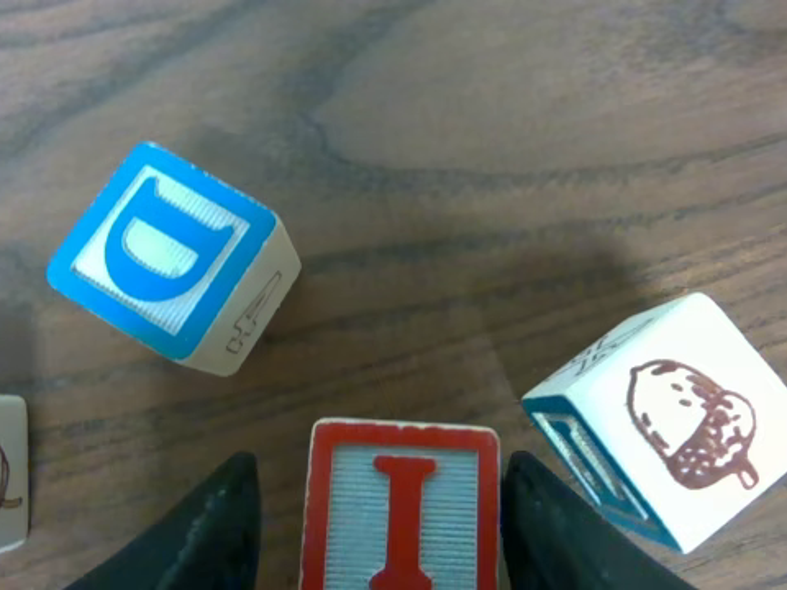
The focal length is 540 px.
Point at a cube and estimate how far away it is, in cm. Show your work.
Position in the image: (402, 476)
Edge pixels: (306, 503), (497, 508)
Apparent span = sqrt((497 - 306)**2 + (508 - 503)**2) = 191 px
True span ~ 2.9 cm
Depth = focal length * true span / apparent span = 540 * 2.9 / 191 = 8.2 cm
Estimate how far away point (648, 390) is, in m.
0.08
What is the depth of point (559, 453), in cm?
10.8
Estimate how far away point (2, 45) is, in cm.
13.2
